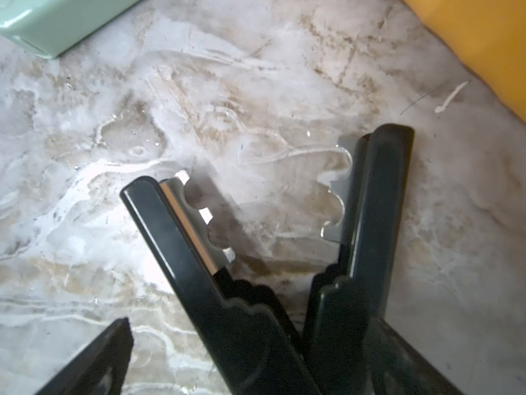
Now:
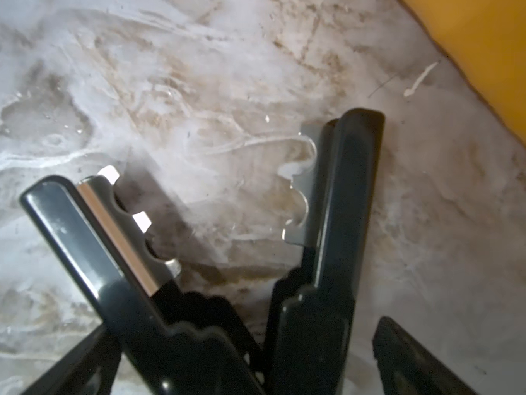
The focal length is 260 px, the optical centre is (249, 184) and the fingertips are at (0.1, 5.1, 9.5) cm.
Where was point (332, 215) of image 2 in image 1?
[366, 215]
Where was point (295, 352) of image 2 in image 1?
[332, 335]
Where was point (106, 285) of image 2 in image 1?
[179, 262]
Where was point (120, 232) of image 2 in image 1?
[189, 223]
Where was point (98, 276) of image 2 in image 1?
[173, 255]
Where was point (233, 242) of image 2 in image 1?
[277, 238]
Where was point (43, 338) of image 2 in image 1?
[121, 310]
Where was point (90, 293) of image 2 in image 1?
[166, 268]
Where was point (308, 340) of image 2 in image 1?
[344, 325]
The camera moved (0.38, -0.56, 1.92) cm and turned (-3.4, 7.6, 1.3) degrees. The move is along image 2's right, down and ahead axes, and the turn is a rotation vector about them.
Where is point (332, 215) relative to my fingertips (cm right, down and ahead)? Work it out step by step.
Match in image 1: (366, 215)
Lens distortion: small
With the camera's turn undone = (366, 215) rotated by (3.4, -7.6, -1.3) degrees = (327, 196)
Shift in y = 196 − 215 = -19 px
Pixels from centre = 196 − 184 = 12 px
Depth = (focal length × move down − pixels from centre × move ahead) / shift = (260 × (-0.56) − 12 × 1.92) / (-19) = (-145.6 − 23.04) / (-19) = -168.64 / (-19) = 8.9 cm
Right of the camera = (x − centre x) × depth / focal length = (332 − 249) × 8.9 / 260 = 2.8 cm
Down from the camera = (y − centre y) × depth / focal length = (215 − 184) × 8.9 / 260 = 1.1 cm
Offset = (right, down, depth) − fingertips = (2.8, 1.1, 8.9) − (0.1, 5.1, 9.5) = (2.7, -4.0, -0.6) cm
Would the fingertips close on that exact spot? no
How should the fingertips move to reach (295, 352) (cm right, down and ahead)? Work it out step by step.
Match in image 1: (332, 335)
Lens distortion: small
With the camera's turn undone = (332, 335) rotated by (3.4, -7.6, -1.3) degrees = (296, 309)
Shift in y = 309 − 352 = -43 px
Pixels from centre = 309 − 184 = 125 px
Depth = (focal length × move down − pixels from centre × move ahead) / shift = (260 × (-0.56) − 125 × 1.92) / (-43) = (-145.6 − 240) / (-43) = -385.6 / (-43) = 9.0 cm
Right of the camera ≈ 1.6 cm
Down from the camera ≈ 5.4 cm
Offset = (right, down, depth) − fingertips = (1.6, 5.4, 9.0) − (0.1, 5.1, 9.5) = (1.5, 0.3, -0.5) cm
Would the fingertips close on that exact spot? yes
